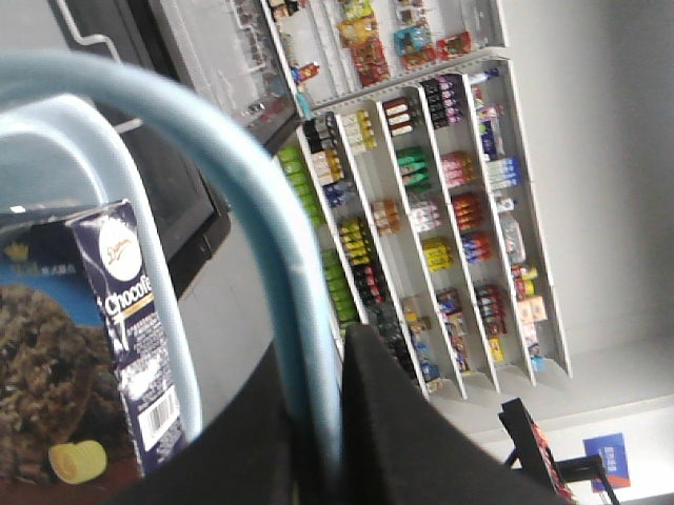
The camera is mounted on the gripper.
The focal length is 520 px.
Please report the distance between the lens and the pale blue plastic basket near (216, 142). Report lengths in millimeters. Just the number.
82
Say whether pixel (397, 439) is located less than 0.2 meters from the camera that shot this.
yes
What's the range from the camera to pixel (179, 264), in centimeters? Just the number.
64.8
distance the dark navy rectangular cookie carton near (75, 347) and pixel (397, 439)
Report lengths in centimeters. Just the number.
17.2
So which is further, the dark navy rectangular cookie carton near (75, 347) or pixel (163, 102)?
dark navy rectangular cookie carton near (75, 347)
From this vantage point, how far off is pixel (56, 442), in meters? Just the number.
0.212
